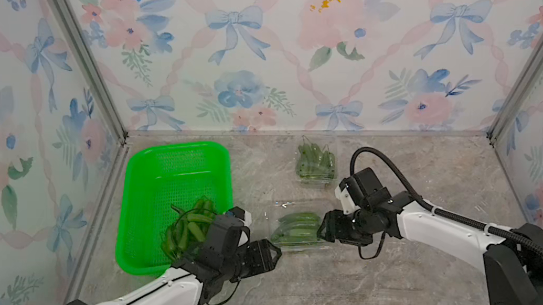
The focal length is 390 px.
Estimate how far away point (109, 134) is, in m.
1.218
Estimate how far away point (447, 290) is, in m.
0.919
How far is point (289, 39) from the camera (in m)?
1.023
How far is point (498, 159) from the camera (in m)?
1.233
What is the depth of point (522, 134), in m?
1.154
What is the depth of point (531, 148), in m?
1.097
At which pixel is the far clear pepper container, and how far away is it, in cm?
(316, 165), 111.2 cm
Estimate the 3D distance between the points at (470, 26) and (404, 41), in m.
0.162
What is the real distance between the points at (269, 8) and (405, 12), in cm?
33.7
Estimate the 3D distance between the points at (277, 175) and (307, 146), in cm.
12.1
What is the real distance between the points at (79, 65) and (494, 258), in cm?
104.0
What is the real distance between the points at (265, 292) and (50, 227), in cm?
52.4
